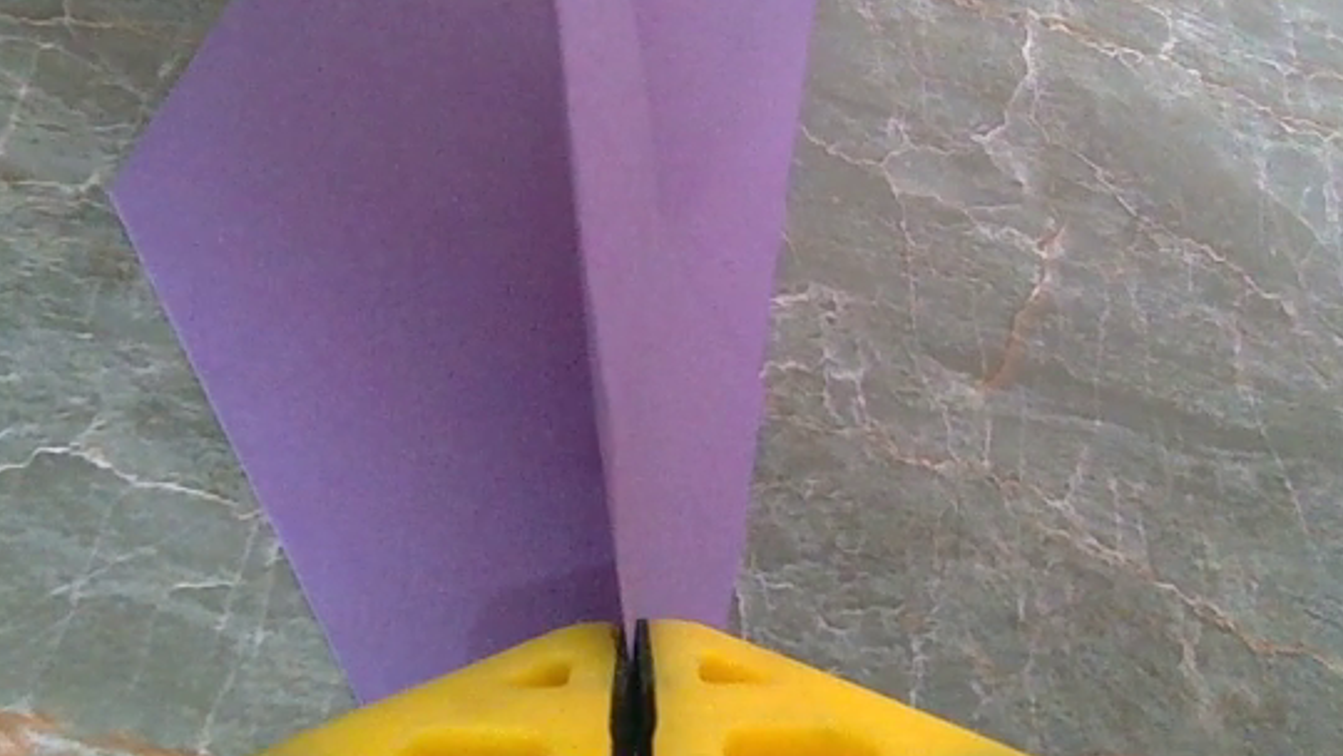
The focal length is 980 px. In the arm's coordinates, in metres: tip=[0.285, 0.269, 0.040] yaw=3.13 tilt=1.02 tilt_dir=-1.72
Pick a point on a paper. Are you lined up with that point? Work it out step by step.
Paper: pixel (453, 197)
Where the gripper would land if it went straight down: (591, 711)
Error right in the picture ≈ -0.024 m
Error up in the picture ≈ 0.072 m
Picture right, in the arm's axes = (cos(yaw), sin(yaw)) = (cos(3.13), sin(3.13)) = (-1.000, 0.012)
Picture up, in the arm's axes = (-sin(yaw), cos(yaw)) = (-0.012, -1.000)
Move = error right × picture right + error up × picture up = -0.024 × (-1.000, 0.012) + 0.072 × (-0.012, -1.000) = (0.023, -0.072) m
Target = tip + move = (0.285, 0.269) + (0.023, -0.072) = (0.308, 0.197) m
Length of the move = √(0.023² + (-0.072)²) = 0.076 m
Lined up (within 0.02 m)? 0.076 ≥ 0.02, so no
